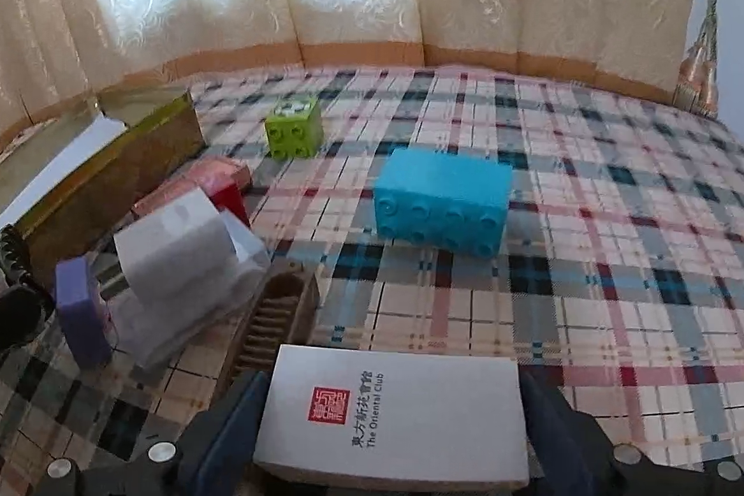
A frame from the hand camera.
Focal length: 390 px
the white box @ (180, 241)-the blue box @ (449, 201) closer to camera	The white box
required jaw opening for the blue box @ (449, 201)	6.2 centimetres
